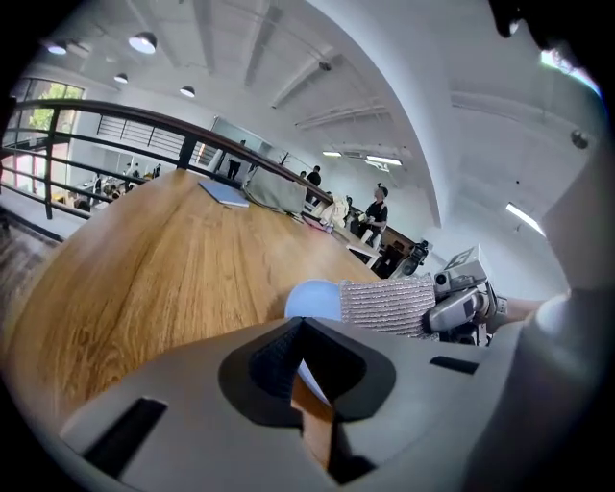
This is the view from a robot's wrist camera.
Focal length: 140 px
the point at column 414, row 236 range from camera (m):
3.52
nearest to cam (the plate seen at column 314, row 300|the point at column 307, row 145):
plate seen at column 314, row 300
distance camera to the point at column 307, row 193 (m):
1.09
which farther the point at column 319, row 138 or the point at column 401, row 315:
point at column 319, row 138
